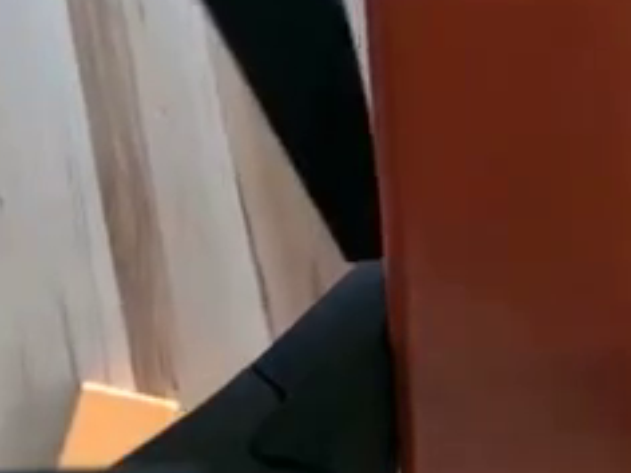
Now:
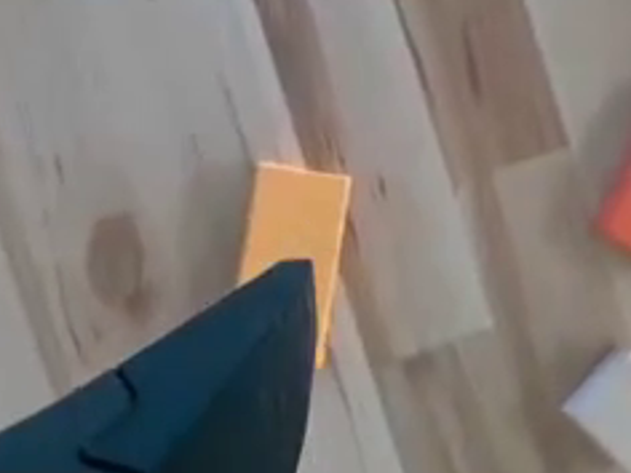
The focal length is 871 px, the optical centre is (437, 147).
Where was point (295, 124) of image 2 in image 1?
[131, 346]
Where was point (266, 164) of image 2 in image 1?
[91, 385]
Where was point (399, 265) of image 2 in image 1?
out of view
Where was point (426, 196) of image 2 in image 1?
hidden
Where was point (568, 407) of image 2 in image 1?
out of view
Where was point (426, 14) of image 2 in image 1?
[276, 241]
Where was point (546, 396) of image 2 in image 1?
out of view
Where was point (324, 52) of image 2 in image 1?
[169, 272]
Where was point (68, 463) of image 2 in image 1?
on the gripper
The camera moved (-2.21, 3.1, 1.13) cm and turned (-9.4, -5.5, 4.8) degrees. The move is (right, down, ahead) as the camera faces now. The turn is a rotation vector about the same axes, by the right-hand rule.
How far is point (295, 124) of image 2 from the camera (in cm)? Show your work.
In image 1: (131, 346)
Lens distortion: small
Without the rotation = (131, 346) rotated by (9.4, 5.5, -4.8) degrees = (239, 217)
Shift in y = 217 - 124 = 93 px
Pixels from centre = 217 - 147 = 70 px
Depth = (focal length * move down - pixels from centre * move ahead) / shift = (871 * 3.1 - 70 * 1.13) / 93 = (2700.1 - 79.1) / 93 = 2621 / 93 = 28.2 cm
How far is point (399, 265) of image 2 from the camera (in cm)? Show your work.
In image 1: out of view, so can't triangulate
Depth by eye ~ 28.8 cm
